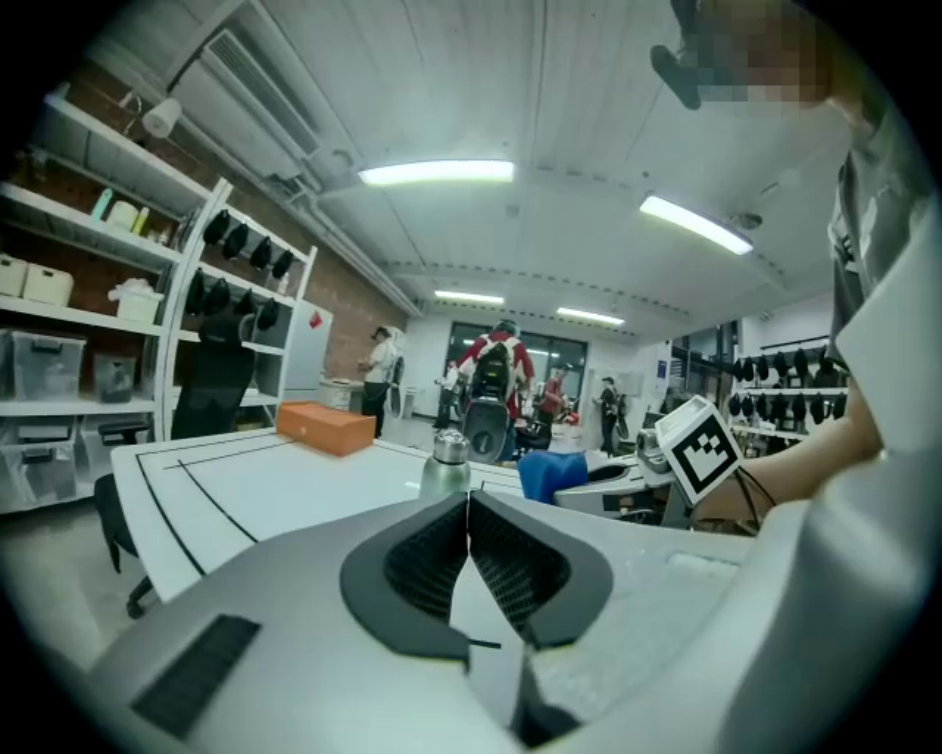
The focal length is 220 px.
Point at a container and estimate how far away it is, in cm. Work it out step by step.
Pixel: (446, 464)
Edges: (426, 463), (468, 463)
Size in the image = 468 - 426 = 42 px
Physical size ~ 6.3 cm
Distance from the camera = focal length * physical size / size in the image = 220 * 6.3 / 42 = 33.0 cm
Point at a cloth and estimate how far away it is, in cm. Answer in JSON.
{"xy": [551, 476], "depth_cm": 22.8}
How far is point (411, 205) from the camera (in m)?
2.191
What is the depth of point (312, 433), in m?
0.471
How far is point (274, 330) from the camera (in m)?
1.615
